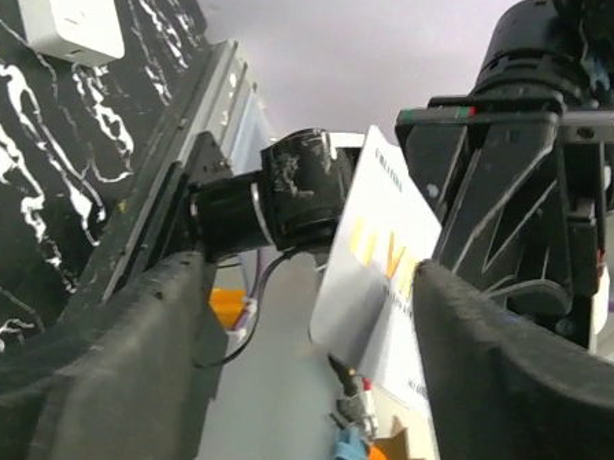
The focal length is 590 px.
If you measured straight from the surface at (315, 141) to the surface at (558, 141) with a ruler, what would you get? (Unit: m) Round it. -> 0.24 m.
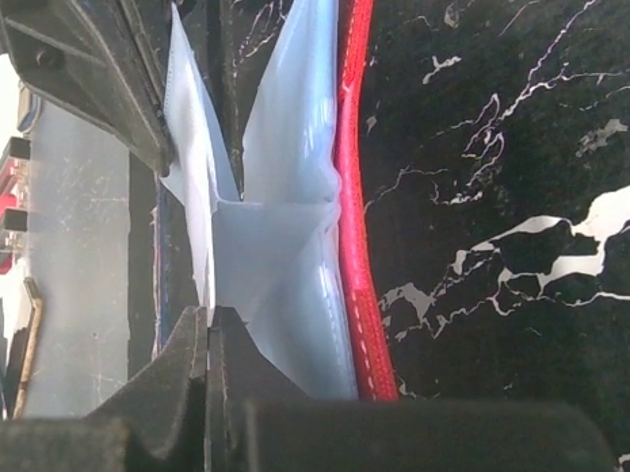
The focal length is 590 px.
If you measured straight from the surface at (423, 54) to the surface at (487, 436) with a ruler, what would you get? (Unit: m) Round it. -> 0.20 m.
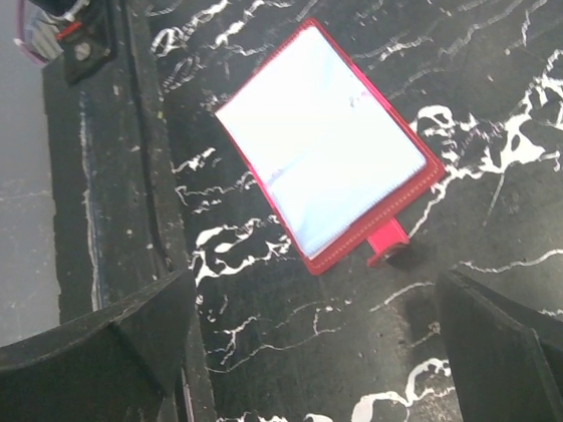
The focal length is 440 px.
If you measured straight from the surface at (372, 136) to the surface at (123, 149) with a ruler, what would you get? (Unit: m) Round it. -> 0.25 m.
